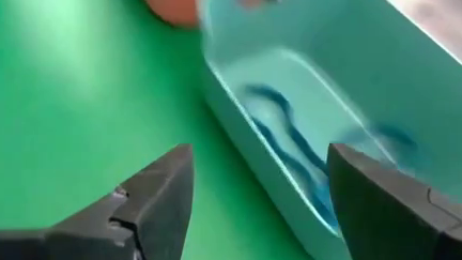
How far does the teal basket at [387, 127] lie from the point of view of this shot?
372 mm
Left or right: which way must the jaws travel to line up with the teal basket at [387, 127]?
right
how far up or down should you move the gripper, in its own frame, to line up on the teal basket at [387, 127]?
down: 100 mm
